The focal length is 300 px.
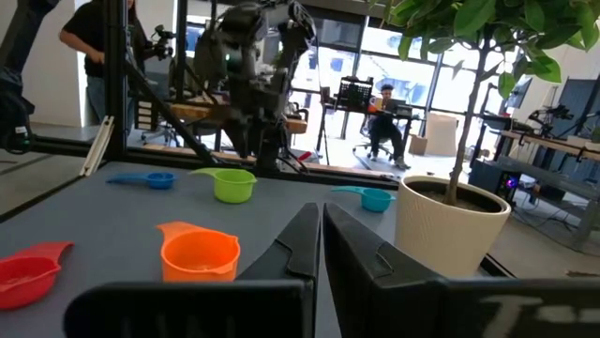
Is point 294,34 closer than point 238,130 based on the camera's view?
No

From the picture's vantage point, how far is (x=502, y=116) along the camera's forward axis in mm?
3508

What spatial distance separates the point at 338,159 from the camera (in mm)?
3641

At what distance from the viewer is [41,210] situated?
0.51 metres

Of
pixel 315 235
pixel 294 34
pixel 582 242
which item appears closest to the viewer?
pixel 315 235

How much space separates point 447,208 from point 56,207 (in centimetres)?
61.2

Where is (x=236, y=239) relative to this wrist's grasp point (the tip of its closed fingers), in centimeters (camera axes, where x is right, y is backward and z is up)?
(-8.7, -27.4, -6.7)

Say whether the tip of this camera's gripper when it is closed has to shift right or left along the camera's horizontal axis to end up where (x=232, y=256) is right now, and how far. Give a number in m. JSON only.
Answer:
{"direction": "left", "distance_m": 0.090}

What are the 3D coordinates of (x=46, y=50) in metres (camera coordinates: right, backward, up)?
(-2.728, -3.293, 1.306)

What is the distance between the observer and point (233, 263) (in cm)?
35.5

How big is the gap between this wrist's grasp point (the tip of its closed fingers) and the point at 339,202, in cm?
58.0

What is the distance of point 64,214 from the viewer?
0.50 metres

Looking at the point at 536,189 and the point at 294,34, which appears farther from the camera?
the point at 536,189

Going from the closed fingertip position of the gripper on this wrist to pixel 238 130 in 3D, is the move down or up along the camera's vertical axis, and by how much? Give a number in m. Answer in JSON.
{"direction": "up", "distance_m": 0.096}

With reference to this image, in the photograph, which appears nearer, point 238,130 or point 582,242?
point 238,130

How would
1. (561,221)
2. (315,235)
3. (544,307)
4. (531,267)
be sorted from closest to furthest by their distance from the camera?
(544,307), (315,235), (531,267), (561,221)

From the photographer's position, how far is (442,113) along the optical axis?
4277mm

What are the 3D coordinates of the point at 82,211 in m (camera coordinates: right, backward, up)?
(-0.365, -0.517, -0.069)

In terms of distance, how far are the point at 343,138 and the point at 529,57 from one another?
3.99m

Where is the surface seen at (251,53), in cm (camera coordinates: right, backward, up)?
(-8.4, -55.7, 21.2)

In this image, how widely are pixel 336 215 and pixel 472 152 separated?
165.68 inches

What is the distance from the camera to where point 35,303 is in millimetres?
319

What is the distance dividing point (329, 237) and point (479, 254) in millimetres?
368

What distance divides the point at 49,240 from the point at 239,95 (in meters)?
0.37

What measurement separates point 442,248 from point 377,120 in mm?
3942

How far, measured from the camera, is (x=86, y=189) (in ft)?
1.99

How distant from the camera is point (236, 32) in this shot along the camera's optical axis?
525mm
